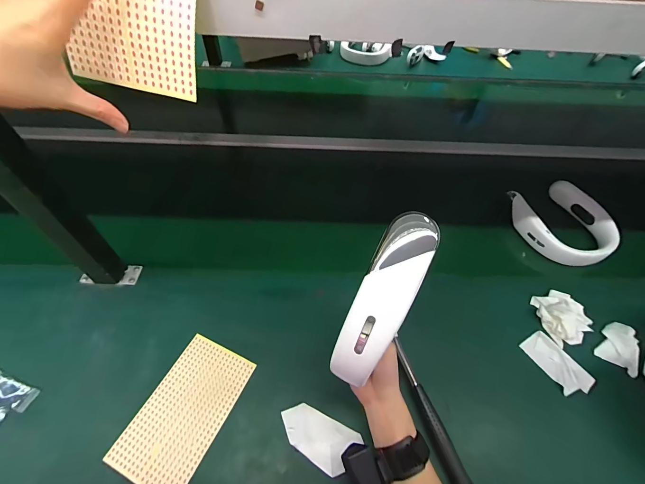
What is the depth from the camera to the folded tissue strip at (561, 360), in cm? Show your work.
Edges: (530, 336), (587, 393)
True span across the line of sight ≈ 13.1 cm
Apparent span = √((587 - 530)² + (393 - 336)²) = 81 px
Focal length ≈ 310 px
Distance from the camera = focal length × true span / apparent span = 310 × 13.1 / 81 = 50.1 cm
